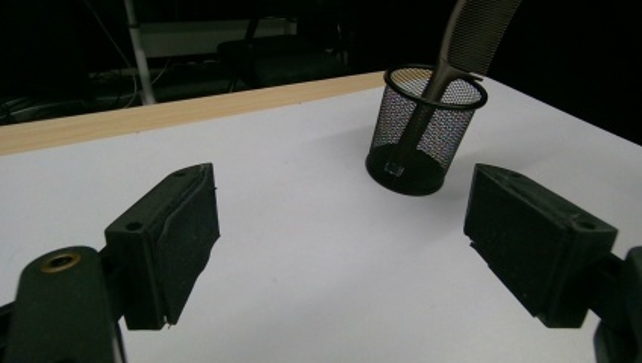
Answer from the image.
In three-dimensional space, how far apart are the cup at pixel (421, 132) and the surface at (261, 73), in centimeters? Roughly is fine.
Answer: I'd say 87 centimeters.
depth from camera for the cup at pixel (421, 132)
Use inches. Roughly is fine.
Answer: 11 inches from the camera.
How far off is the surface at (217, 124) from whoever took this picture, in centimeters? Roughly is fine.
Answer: 38 centimeters or so.
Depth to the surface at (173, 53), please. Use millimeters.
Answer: Maybe 1510 millimeters.
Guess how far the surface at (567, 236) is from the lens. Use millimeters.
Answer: It's roughly 68 millimeters from the lens.
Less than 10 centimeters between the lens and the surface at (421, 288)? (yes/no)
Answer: no
